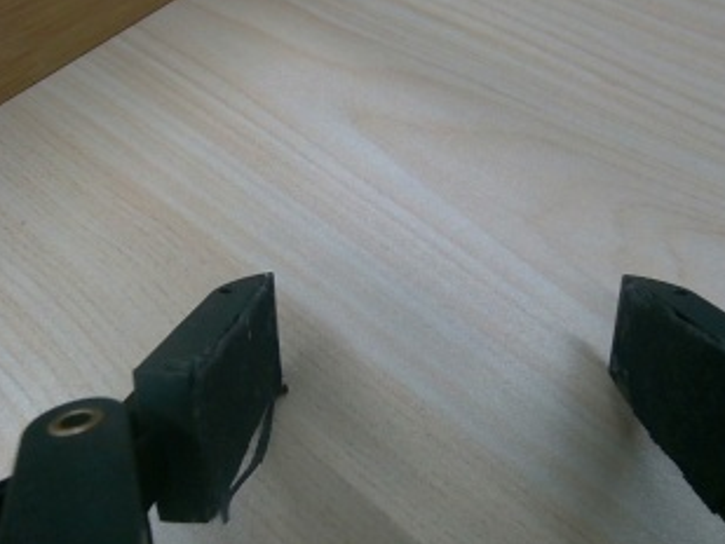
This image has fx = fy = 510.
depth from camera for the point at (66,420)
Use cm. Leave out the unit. 6.0
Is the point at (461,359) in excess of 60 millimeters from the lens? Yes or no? Yes.
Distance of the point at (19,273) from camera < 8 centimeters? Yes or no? No.
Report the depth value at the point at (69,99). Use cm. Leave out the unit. 15.5
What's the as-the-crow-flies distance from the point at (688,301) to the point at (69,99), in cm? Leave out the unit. 16.6
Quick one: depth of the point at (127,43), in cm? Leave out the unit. 16.7
